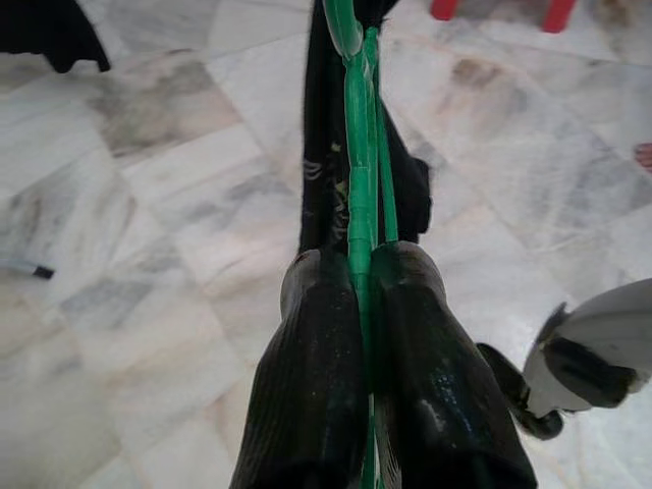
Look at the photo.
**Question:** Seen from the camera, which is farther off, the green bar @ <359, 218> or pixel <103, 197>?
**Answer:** Pixel <103, 197>, by depth.

